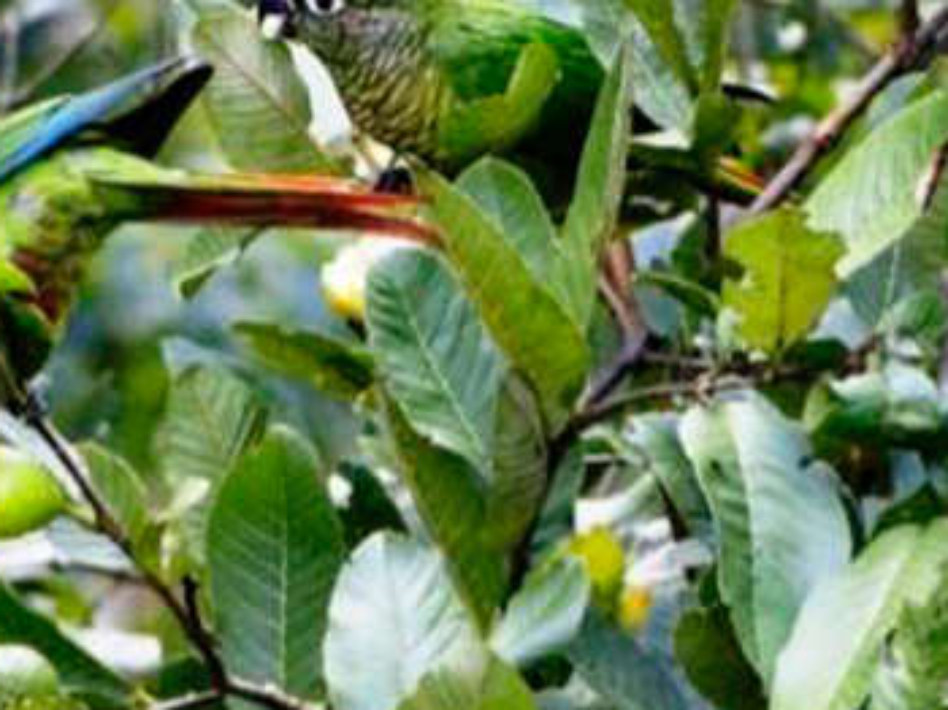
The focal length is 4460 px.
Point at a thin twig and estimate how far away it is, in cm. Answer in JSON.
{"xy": [171, 597], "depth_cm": 149.6}
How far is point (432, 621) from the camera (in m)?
1.393
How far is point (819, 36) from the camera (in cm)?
212.7
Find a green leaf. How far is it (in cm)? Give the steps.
Position in the image: (765, 518)
Edge pixels: (743, 399), (767, 681)
Size in pixels = sqrt((767 - 743)^2 + (681 - 399)^2) = 283 px
True size ≈ 8.9 cm
Depth = focal length * true size / size in pixels = 4460 * 8.9 / 283 = 140.3 cm
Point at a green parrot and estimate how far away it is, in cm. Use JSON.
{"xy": [25, 264], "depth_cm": 172.1}
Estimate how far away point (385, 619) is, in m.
1.392
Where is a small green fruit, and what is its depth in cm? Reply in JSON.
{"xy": [4, 491], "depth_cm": 152.2}
